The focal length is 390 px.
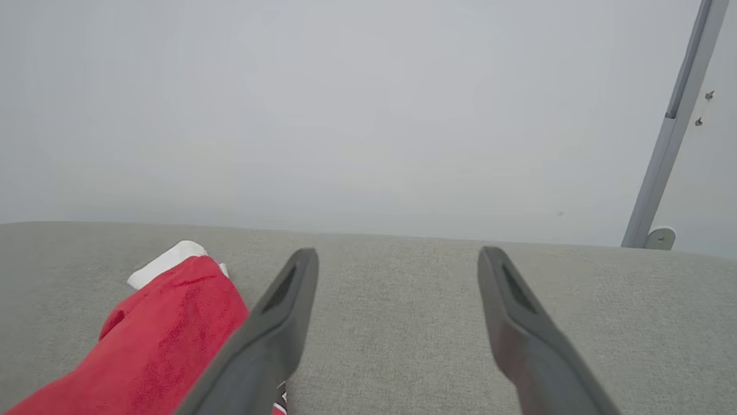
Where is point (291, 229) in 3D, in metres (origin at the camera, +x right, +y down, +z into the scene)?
(-0.124, 0.035, 0.664)

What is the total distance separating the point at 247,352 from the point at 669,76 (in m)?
0.60

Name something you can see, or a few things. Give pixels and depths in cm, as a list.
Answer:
- garment (142,368): 25.7 cm
- pale wall (358,65): 52.0 cm

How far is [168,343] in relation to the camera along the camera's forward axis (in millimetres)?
271

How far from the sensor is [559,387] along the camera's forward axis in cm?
6.4

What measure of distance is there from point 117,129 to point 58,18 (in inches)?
6.37

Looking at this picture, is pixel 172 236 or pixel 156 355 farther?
pixel 172 236

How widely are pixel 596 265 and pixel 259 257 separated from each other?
369mm

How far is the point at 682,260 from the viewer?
0.43m

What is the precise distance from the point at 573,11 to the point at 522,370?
0.52 meters

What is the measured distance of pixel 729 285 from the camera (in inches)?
15.13

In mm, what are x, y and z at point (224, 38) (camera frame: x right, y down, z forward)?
(-188, -222, 523)

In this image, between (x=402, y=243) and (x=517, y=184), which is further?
(x=517, y=184)

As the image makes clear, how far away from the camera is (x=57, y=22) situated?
0.54 m

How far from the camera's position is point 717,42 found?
1.594 ft

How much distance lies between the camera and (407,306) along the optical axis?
373 mm

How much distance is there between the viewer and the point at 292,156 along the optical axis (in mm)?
598

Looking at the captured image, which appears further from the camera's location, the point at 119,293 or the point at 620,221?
the point at 620,221
